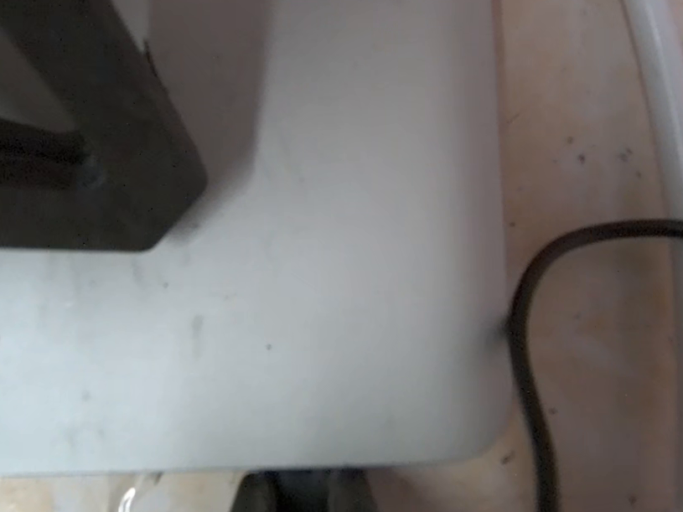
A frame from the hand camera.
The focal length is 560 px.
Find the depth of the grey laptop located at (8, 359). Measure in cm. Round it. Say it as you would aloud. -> nine centimetres
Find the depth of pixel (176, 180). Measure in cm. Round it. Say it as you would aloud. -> eight centimetres
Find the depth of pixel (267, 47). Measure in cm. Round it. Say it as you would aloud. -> nine centimetres
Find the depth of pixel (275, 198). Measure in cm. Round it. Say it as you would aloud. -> nine centimetres
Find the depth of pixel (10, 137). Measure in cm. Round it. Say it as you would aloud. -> seven centimetres
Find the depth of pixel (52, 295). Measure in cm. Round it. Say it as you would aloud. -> nine centimetres
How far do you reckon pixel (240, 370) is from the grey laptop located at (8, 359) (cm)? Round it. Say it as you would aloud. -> four centimetres
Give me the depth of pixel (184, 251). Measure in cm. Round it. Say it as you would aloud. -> nine centimetres
